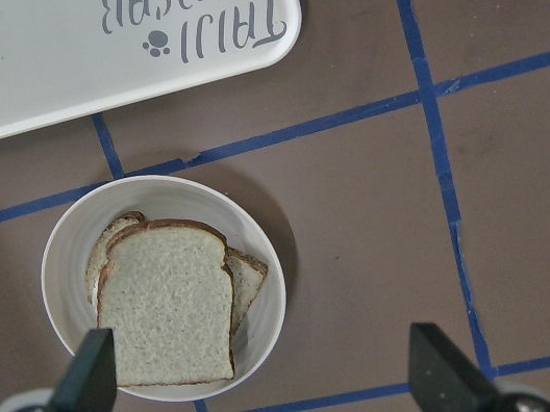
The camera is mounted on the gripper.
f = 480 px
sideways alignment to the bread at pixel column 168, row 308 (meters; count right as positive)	-0.055
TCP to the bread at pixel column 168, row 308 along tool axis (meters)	0.204
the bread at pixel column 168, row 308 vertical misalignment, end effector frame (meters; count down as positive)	0.078
